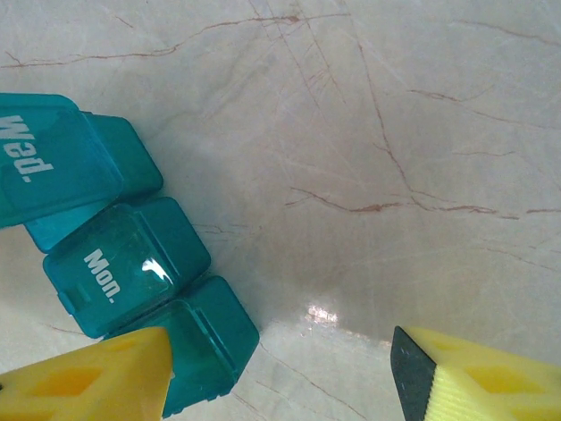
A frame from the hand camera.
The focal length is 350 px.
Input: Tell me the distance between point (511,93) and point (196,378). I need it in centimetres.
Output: about 10.7 cm
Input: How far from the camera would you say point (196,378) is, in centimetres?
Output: about 9.5 cm
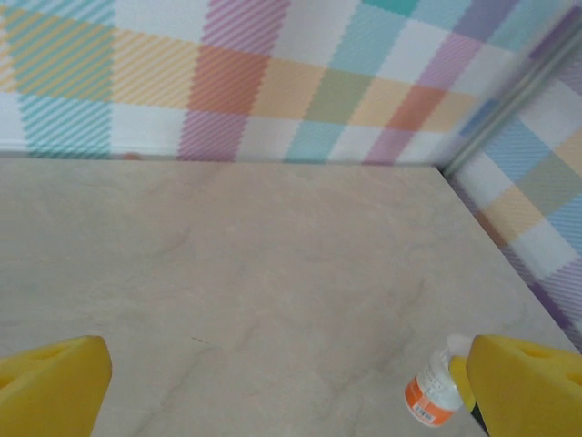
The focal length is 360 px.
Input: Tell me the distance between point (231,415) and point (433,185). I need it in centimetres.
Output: about 59.3 cm
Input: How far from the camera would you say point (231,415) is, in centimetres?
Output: about 32.5 cm
